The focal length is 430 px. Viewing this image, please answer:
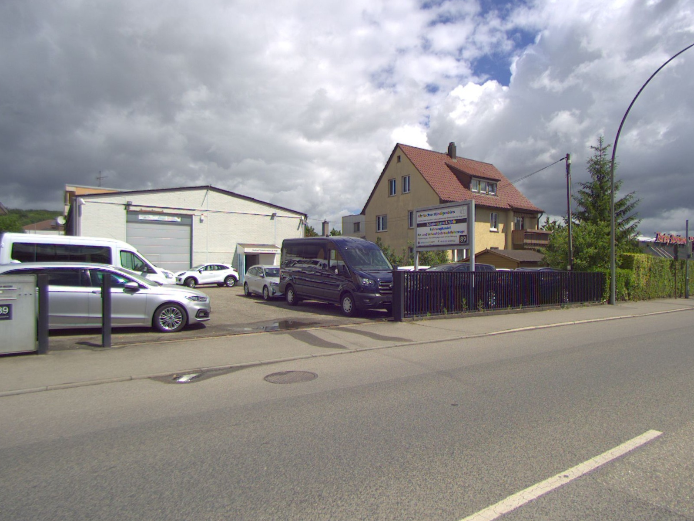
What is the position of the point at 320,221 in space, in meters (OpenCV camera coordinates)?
(-2.71, -3.78, 43.92)

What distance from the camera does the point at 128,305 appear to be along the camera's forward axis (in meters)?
9.32

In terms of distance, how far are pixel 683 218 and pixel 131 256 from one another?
93.2 feet

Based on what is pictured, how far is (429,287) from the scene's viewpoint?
493 inches

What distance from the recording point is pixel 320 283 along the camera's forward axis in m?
13.9

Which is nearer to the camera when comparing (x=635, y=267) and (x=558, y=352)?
(x=558, y=352)

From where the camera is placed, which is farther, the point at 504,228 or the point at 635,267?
the point at 504,228

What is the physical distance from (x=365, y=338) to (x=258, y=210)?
2406 centimetres

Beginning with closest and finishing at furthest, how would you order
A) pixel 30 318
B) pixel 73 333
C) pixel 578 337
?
1. pixel 30 318
2. pixel 73 333
3. pixel 578 337

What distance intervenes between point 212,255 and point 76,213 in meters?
8.28

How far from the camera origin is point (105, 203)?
2603 cm

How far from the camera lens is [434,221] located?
15732mm

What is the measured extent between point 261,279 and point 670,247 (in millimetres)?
21781

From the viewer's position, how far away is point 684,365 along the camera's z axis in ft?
21.1

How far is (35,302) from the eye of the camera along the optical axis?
7.23m

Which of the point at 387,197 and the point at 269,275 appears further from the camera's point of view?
the point at 387,197

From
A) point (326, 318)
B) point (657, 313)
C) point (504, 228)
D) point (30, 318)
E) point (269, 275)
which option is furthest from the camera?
point (504, 228)

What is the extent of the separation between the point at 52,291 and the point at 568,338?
10873 millimetres

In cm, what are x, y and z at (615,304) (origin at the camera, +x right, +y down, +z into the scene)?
(1076, 170, 1710)

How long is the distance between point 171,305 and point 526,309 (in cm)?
1139

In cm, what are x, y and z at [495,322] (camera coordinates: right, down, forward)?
(399, 161, 1148)

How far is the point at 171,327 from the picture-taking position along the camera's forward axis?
9631 mm

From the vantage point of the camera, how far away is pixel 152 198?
27.5m
